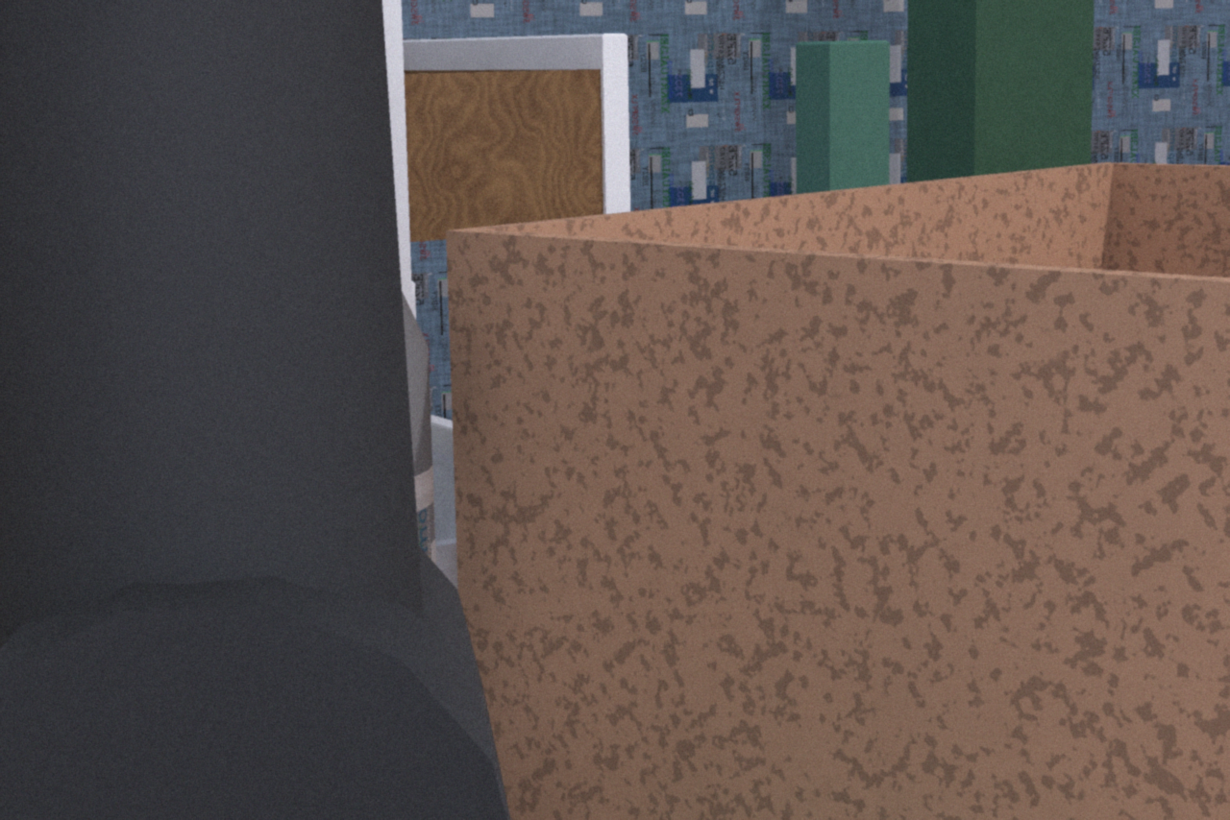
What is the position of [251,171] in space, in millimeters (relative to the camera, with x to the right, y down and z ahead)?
(-62, -41, 352)

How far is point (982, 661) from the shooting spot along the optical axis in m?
0.524

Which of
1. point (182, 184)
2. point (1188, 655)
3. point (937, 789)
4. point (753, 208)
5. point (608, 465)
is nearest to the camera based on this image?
point (182, 184)

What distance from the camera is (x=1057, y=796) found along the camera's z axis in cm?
51.5

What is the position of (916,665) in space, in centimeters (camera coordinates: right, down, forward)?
(7.9, 6.7, 53.9)

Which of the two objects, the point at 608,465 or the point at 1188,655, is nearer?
the point at 1188,655

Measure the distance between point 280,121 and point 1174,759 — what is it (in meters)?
0.269

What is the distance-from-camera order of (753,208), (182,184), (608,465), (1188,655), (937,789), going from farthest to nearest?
(753,208), (608,465), (937,789), (1188,655), (182,184)

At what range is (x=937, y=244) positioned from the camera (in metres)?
0.821

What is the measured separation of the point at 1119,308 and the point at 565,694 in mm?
228

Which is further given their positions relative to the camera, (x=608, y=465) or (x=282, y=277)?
(x=608, y=465)

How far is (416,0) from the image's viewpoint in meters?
3.710

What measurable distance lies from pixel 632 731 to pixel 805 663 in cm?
7.3

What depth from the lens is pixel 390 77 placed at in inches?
30.40

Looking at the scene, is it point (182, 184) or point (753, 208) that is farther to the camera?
point (753, 208)

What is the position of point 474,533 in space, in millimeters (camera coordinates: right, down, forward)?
(-44, 39, 650)

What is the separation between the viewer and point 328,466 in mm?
368

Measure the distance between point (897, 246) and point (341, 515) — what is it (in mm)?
466

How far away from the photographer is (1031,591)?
511 mm

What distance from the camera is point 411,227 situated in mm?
809

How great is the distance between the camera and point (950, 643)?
1.740 ft

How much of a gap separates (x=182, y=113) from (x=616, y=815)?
334 mm
